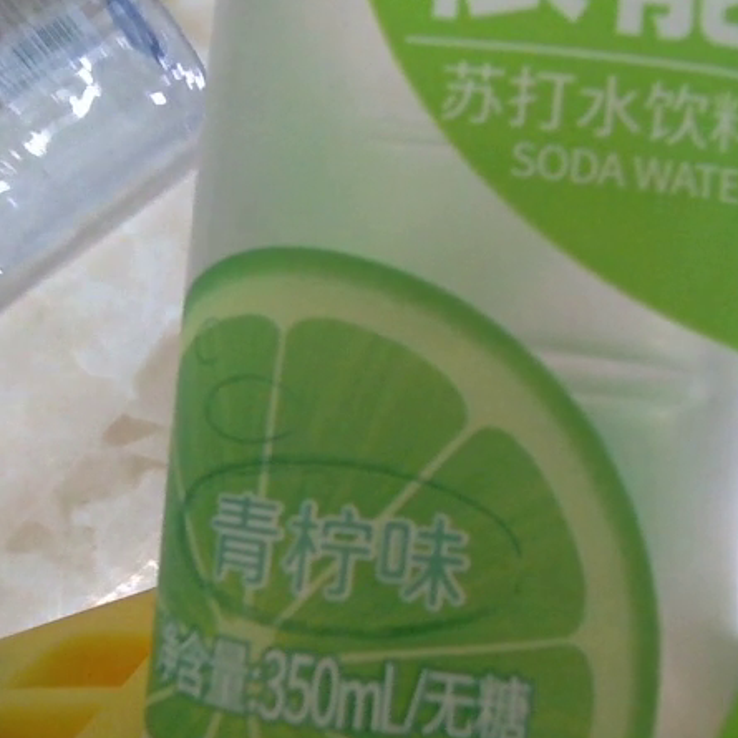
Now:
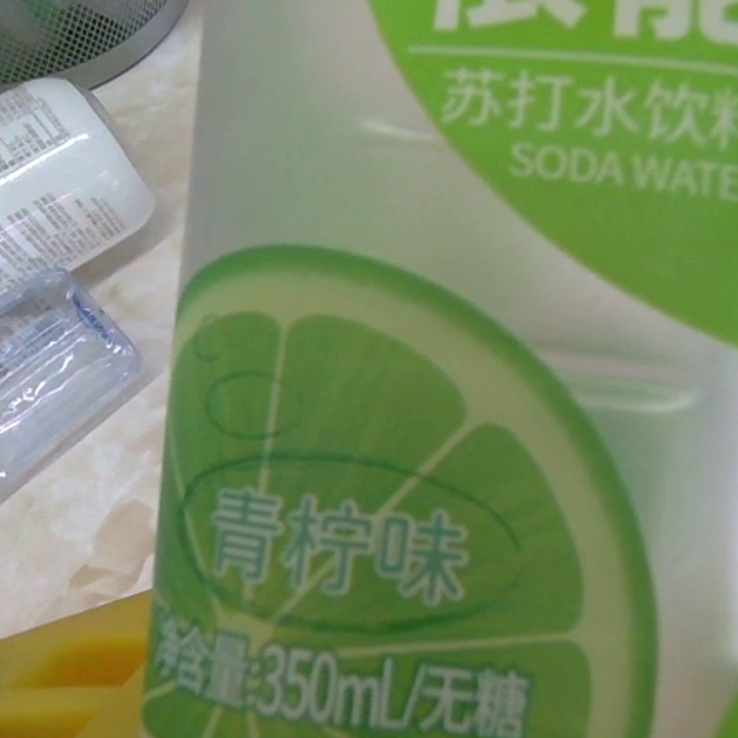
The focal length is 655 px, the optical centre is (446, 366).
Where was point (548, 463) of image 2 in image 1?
moved
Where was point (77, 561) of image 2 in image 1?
[113, 408]
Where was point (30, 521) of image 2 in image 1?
[43, 343]
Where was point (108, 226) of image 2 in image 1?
out of view
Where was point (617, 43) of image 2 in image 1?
moved
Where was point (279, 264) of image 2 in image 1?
moved
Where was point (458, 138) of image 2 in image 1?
moved
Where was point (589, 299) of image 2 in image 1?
moved
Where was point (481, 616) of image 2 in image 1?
moved
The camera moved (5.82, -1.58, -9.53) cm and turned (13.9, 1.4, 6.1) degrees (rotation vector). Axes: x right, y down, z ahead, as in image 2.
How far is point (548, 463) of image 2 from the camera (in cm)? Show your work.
In image 1: it moved, so can't triangulate
Estimated depth ≈ 4.8 cm
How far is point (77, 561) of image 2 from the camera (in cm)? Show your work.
In image 1: (113, 408)
Lens distortion: small
Corrected for the turn = (113, 408) rotated by (-13.9, -1.4, -6.1) degrees = (89, 614)
Parallax in y = 614 - 561 = 53 px
Pixels from centre = 614 - 366 = 248 px
Depth = (focal length × move down - pixels from centre × move ahead) / parallax = (655 × (-1.58) - 248 × (-9.53)) / 53 = (-1034.9 - (-2363.44)) / 53 = 1328.54 / 53 = 25.1 cm
